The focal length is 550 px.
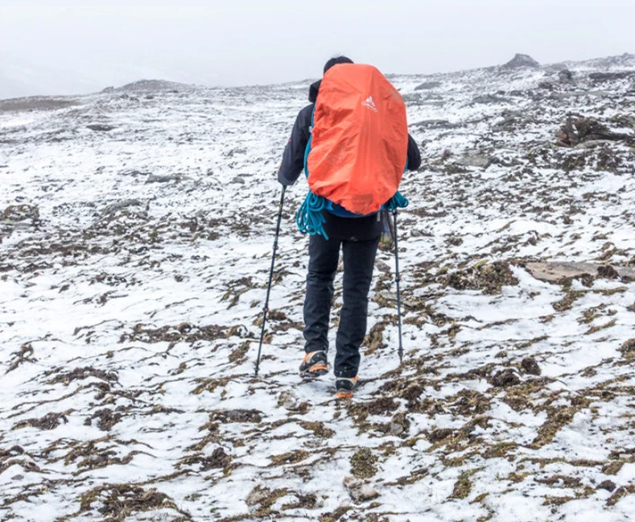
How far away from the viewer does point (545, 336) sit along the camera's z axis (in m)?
6.18

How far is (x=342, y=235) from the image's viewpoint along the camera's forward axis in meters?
5.37

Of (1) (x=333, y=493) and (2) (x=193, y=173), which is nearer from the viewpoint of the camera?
(1) (x=333, y=493)

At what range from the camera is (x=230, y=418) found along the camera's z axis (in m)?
5.23

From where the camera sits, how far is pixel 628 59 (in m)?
63.2

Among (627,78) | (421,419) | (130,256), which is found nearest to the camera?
(421,419)

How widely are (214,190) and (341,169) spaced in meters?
14.1

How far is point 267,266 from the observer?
34.6 ft

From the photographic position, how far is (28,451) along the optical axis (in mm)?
4817

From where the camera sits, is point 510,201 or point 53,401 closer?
point 53,401

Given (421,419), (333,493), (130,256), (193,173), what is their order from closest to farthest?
(333,493) < (421,419) < (130,256) < (193,173)

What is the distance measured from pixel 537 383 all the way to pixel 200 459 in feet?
9.94

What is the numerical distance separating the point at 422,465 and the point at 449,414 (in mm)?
889

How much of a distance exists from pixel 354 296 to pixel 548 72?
48335 mm

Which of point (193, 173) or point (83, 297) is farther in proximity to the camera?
point (193, 173)

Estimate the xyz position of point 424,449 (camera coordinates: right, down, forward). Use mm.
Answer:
(811, 1420, 4159)

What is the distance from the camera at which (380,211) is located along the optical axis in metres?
5.46

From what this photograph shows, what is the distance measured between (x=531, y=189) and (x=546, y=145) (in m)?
4.68

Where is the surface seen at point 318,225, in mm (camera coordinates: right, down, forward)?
(13, -344, 5334)

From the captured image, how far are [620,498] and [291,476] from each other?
82.9 inches

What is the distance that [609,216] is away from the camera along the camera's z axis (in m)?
11.3

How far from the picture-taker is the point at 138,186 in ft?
64.9

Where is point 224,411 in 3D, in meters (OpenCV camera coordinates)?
(-0.90, 1.46, 5.37)
